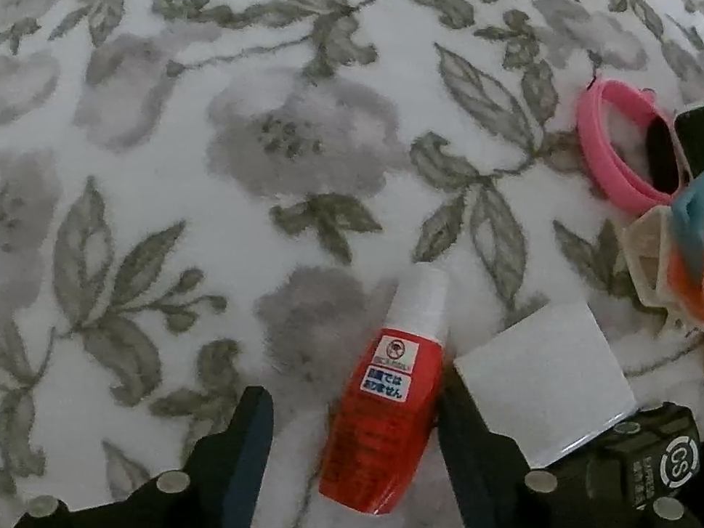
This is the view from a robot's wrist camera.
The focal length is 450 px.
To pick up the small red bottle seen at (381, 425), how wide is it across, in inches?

1 inch

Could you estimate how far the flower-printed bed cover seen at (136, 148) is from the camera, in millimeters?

150 millimeters

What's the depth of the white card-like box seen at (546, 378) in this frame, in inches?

4 inches

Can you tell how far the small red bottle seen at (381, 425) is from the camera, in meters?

0.11 meters

